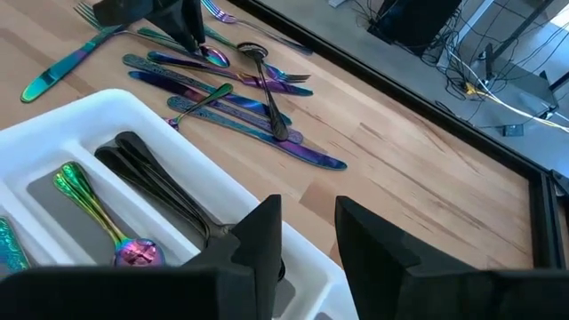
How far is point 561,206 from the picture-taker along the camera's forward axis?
1.303 ft

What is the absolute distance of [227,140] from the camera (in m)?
0.335

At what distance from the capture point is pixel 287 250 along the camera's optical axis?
0.792 feet

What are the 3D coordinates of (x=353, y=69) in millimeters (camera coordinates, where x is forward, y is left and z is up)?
(482, -117, 147)

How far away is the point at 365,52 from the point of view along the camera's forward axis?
6.764 feet

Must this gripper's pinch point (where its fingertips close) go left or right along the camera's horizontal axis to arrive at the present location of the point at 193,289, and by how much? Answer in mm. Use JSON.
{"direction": "left", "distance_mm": 21}

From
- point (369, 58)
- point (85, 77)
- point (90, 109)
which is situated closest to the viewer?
point (90, 109)

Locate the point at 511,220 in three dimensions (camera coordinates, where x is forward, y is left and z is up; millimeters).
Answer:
(381, -304, -83)

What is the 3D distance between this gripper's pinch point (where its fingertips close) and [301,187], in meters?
0.216

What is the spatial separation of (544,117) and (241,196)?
273.9cm

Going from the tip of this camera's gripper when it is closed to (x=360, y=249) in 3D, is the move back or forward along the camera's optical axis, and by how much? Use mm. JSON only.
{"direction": "back", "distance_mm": 29}

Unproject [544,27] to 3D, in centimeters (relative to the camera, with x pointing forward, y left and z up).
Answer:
(212.5, -193.7, 96.5)

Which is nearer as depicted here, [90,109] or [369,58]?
[90,109]

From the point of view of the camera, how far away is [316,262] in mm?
229

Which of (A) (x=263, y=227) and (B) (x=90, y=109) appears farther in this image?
(B) (x=90, y=109)

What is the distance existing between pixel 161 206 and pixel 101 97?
114mm

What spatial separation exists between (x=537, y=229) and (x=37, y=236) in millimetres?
537

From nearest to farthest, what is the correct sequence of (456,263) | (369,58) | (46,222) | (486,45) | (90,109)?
1. (456,263)
2. (46,222)
3. (90,109)
4. (369,58)
5. (486,45)

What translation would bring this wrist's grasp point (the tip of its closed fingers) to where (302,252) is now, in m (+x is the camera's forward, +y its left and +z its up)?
(0.125, -0.005, -0.058)

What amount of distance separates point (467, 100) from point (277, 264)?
238.2cm

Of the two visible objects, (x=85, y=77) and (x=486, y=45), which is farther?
(x=486, y=45)

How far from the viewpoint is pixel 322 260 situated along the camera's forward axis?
0.751 ft

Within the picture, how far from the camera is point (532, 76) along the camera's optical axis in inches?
89.78

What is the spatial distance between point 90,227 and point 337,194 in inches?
9.51

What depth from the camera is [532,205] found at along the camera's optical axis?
0.404 metres

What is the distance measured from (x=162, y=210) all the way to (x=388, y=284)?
0.237 meters

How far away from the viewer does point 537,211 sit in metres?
0.392
